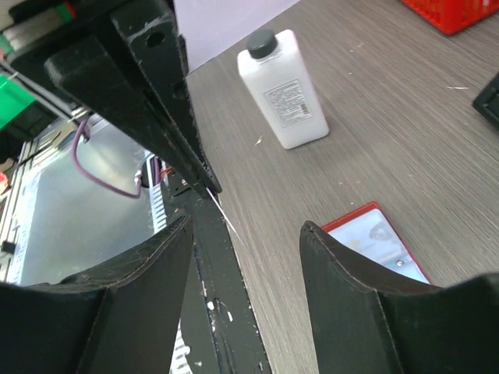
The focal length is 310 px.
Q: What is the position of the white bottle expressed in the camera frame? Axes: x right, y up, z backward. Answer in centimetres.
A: (2.3, 13.8, -35.0)
